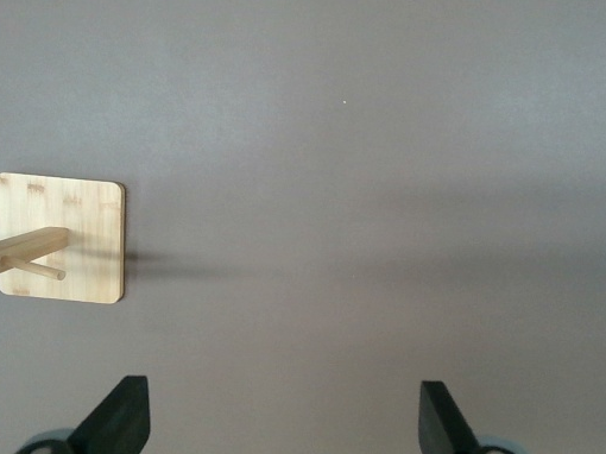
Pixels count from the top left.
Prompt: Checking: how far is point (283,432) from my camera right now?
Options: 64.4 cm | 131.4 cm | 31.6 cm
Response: 64.4 cm

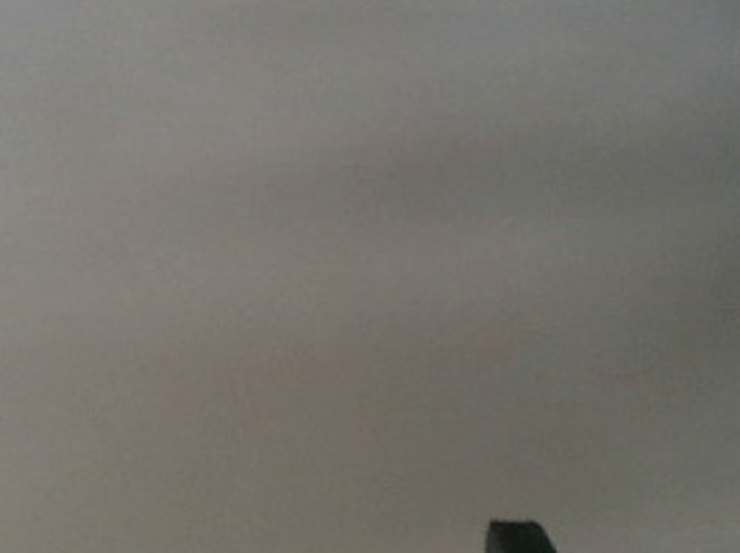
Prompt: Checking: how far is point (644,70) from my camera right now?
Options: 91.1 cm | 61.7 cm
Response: 61.7 cm

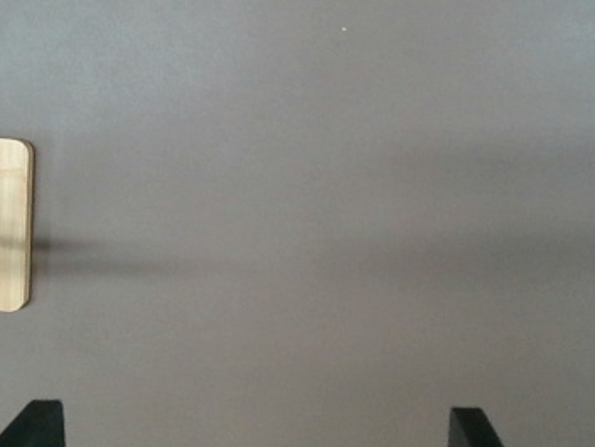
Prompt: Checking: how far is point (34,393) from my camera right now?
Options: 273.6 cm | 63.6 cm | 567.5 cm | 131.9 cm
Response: 63.6 cm

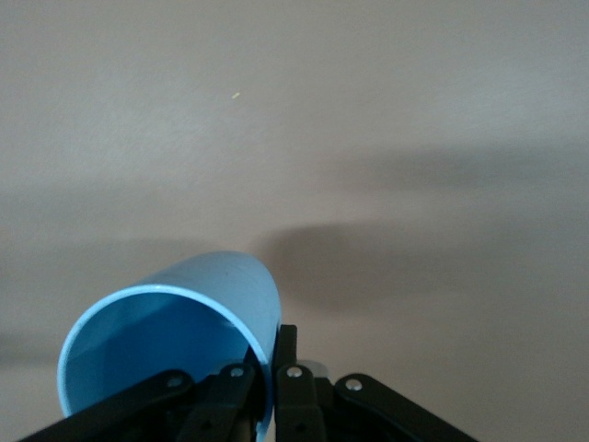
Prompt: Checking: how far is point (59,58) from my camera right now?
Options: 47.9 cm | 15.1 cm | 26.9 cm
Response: 26.9 cm

